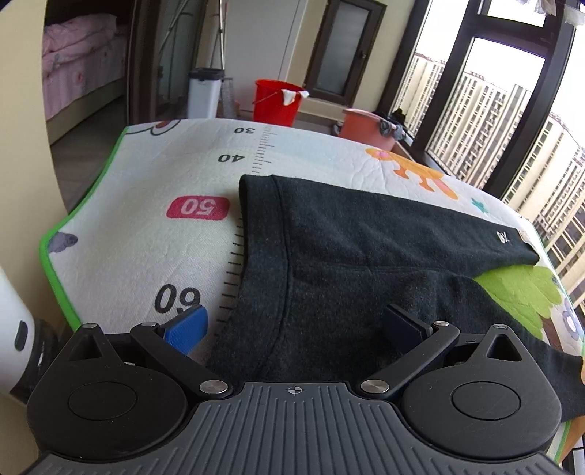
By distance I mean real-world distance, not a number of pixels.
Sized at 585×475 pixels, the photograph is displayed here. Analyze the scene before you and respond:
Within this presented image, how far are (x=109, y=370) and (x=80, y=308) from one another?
15.9 cm

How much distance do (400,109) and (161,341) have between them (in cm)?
215.5

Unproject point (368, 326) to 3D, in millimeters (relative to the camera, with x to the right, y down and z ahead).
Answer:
(48, 56, 167)

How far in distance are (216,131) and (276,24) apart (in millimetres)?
1747

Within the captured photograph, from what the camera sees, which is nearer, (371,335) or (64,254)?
(371,335)

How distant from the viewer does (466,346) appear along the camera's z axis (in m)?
0.078

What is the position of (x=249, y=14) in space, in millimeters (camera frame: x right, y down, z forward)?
(-304, -1574, 1413)

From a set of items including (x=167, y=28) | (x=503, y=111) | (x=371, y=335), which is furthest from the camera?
(x=167, y=28)

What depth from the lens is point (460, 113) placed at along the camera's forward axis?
1.220 m

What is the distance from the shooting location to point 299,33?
5.213 ft

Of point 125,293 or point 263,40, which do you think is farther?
point 263,40

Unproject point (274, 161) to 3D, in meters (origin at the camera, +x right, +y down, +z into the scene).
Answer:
(-0.024, -0.097, 0.327)

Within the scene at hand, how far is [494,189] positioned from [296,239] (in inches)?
46.20

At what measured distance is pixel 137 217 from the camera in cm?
23.7

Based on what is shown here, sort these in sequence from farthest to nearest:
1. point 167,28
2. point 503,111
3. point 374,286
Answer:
point 167,28
point 503,111
point 374,286

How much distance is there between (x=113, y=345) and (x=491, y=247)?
1.309ft

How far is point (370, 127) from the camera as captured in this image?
4.784 ft

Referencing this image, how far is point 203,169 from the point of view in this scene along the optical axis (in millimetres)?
293

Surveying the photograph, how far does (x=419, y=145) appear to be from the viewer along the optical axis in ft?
5.078

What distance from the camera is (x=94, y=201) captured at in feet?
1.049

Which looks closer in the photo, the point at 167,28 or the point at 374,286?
the point at 374,286

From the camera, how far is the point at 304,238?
20.9 cm

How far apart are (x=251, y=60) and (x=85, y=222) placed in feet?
6.162
